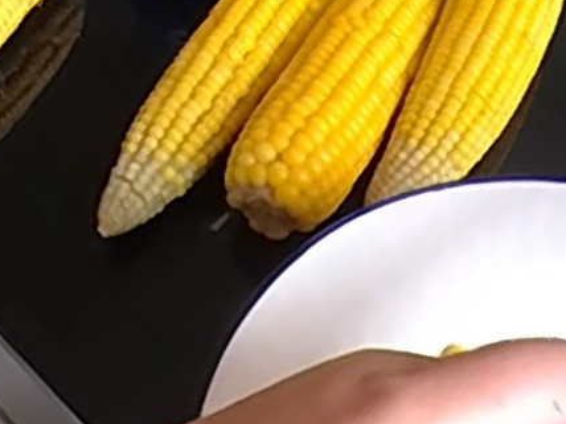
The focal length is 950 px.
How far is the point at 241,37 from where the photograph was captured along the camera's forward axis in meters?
0.383

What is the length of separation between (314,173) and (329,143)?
0.53 inches

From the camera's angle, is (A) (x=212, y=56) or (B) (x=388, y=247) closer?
(B) (x=388, y=247)

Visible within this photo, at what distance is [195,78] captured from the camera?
37.2cm

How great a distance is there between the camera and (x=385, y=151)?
1.203 feet

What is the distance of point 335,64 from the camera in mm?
363

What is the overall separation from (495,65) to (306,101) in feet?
0.261

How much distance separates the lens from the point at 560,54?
2615mm

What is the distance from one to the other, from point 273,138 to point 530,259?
0.100 m

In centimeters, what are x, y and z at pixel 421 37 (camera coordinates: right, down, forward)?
(5.7, -7.2, 39.2)

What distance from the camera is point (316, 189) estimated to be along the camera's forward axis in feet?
1.123

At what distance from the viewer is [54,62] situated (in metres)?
0.466

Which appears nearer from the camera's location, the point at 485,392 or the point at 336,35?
the point at 485,392

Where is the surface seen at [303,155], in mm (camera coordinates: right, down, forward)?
(7, -20, 340)

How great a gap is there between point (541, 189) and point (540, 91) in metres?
2.510

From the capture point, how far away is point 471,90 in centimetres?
36.7

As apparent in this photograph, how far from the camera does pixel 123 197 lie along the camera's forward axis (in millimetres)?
358

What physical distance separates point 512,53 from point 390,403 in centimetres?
23.5

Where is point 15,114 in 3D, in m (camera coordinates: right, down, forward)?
(-0.128, -0.047, 0.449)

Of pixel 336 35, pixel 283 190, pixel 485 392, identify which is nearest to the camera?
pixel 485 392

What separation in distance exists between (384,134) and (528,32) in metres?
0.075

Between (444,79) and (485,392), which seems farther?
(444,79)

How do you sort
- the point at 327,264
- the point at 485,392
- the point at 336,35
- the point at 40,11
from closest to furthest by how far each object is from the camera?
1. the point at 485,392
2. the point at 327,264
3. the point at 336,35
4. the point at 40,11
